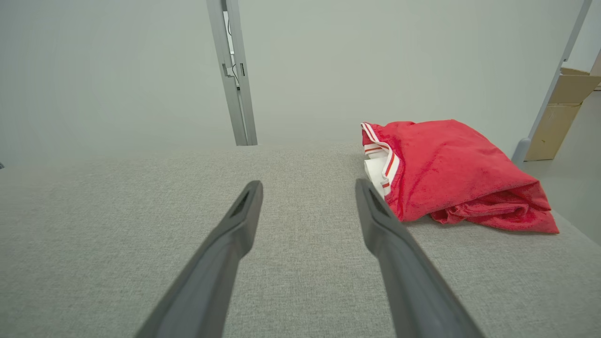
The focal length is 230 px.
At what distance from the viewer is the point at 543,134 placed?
1.161 meters

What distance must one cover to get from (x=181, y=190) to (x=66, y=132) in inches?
31.84

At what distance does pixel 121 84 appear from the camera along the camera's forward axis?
706 mm

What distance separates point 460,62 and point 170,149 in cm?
98.5

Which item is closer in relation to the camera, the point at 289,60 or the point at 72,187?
the point at 72,187

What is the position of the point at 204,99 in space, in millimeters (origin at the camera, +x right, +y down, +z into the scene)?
(-303, -217, 733)

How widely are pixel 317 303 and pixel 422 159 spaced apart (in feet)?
0.671

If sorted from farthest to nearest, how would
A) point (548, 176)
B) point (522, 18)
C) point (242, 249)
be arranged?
point (548, 176) > point (522, 18) > point (242, 249)

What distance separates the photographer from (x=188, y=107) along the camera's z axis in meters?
0.746

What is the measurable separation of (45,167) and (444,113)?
1.052 m

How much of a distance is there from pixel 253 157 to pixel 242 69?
389mm

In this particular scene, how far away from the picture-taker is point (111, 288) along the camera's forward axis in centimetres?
21.3

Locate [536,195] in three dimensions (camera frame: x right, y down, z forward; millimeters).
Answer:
(261, 31, 244)

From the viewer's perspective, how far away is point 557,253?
235 millimetres

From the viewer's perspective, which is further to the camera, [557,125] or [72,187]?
[557,125]

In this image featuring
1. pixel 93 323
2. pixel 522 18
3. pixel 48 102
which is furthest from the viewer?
pixel 48 102

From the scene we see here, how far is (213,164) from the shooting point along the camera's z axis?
407 millimetres

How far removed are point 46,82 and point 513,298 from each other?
118.5cm

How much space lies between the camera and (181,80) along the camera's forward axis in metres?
0.702

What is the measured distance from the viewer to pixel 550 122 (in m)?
1.122

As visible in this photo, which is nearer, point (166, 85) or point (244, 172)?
point (244, 172)

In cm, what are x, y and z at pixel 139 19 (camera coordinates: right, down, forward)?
(-43.8, -40.9, 61.5)

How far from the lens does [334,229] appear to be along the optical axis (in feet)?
0.876
